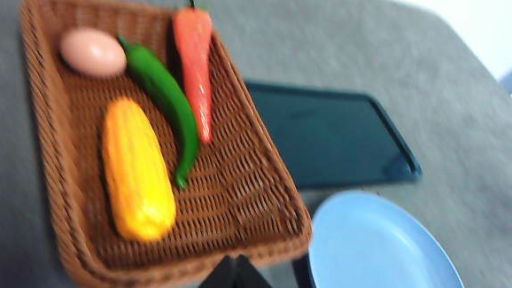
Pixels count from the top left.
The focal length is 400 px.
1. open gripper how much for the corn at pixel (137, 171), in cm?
about 4.6 centimeters
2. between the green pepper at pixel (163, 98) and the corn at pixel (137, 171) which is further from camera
the green pepper
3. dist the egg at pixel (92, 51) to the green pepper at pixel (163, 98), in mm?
about 79 millimeters
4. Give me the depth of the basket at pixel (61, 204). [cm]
about 26.6 centimeters
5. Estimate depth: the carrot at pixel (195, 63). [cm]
about 42.4 centimeters
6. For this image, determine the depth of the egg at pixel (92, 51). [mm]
about 390 millimeters
